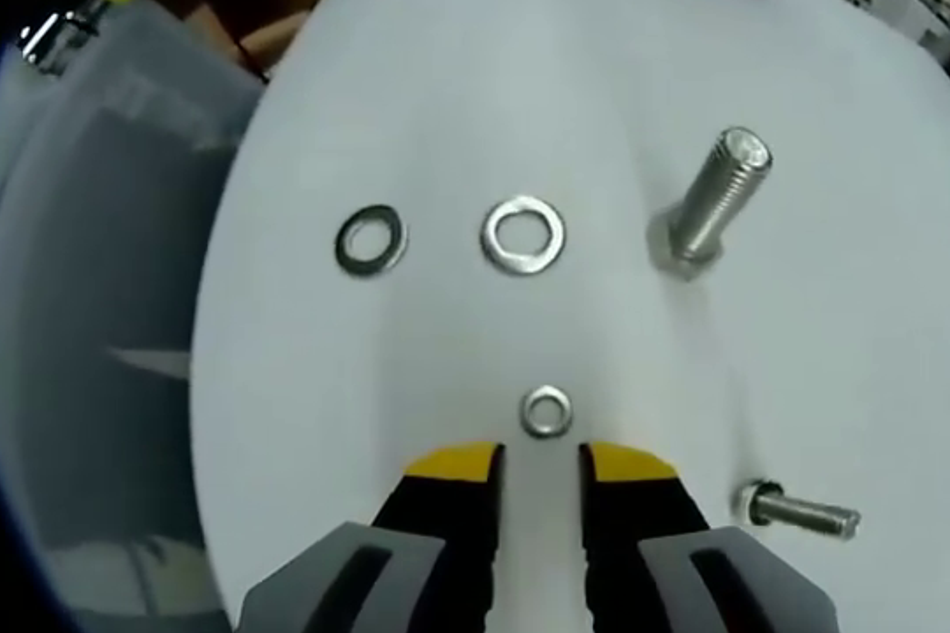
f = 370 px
Q: For my lab report, what is the width of the small washer?
A: The true width of the small washer is 1.9 cm.
Q: Could you figure out which of the small washer and the large upright bolt seen at 718,201 is farther away?
A: Between the small washer and the large upright bolt seen at 718,201, the one lying at greater depth is the small washer.
Q: What distance separates the small bolt seen at 799,514 from the camera?
A: From where the picture was taken, the small bolt seen at 799,514 is about 7.9 cm away.
